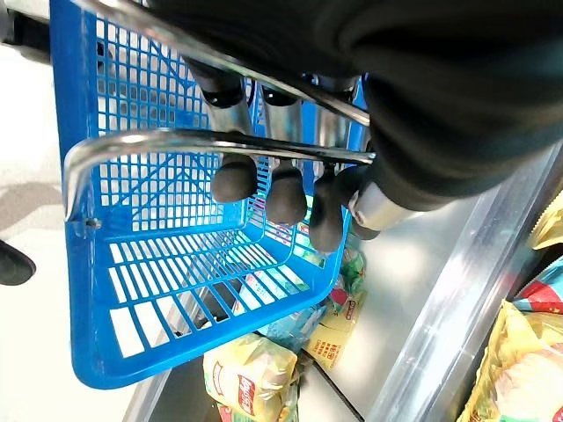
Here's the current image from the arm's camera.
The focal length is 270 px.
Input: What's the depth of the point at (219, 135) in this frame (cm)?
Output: ~8.9 cm.
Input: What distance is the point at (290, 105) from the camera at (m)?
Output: ~0.128 m.
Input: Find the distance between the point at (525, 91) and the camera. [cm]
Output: ~4.8 cm.
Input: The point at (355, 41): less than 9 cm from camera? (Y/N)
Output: Y.
